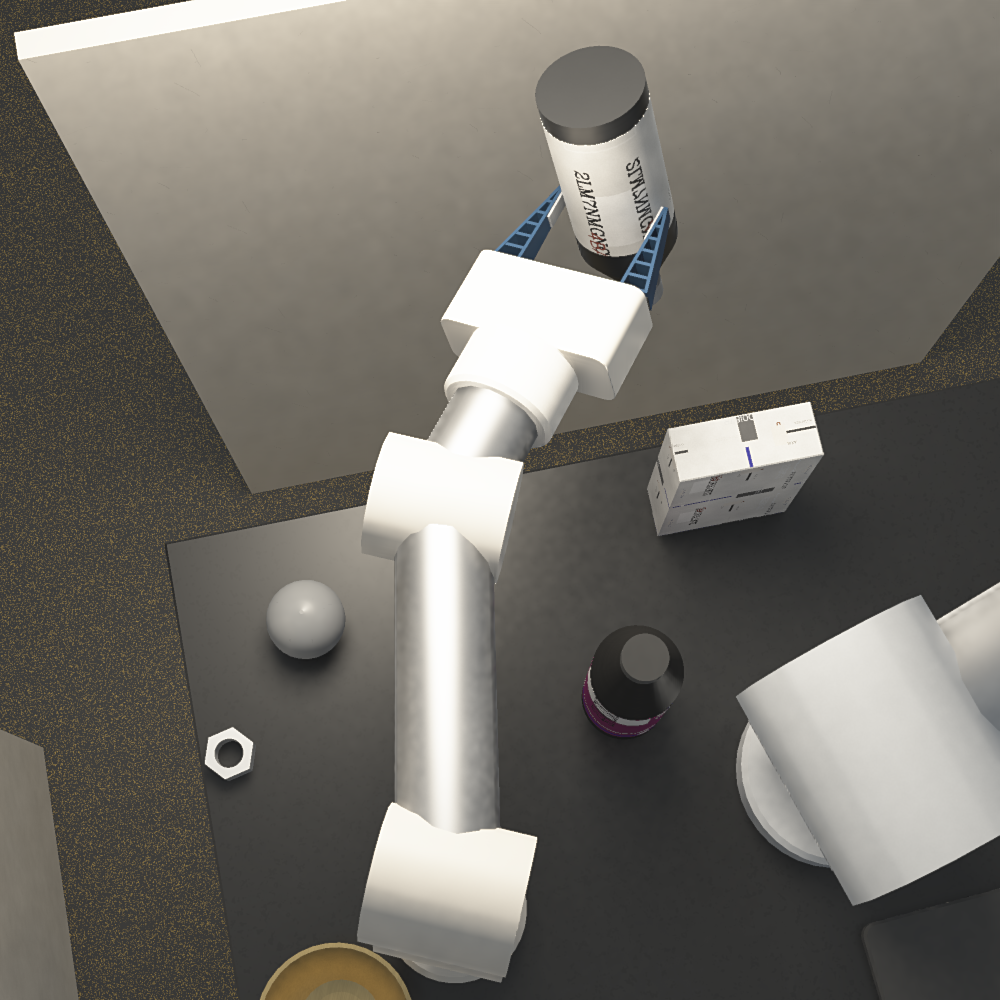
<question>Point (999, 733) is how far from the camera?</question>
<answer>0.81 m</answer>
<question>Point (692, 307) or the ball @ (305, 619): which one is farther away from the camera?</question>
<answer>point (692, 307)</answer>
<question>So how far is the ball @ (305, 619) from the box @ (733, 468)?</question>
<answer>0.32 m</answer>
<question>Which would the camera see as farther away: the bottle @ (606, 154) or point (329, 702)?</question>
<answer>point (329, 702)</answer>
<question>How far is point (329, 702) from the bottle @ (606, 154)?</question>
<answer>0.45 m</answer>
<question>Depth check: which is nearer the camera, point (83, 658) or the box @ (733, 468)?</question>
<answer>the box @ (733, 468)</answer>
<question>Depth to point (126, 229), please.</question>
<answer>1.41 m</answer>
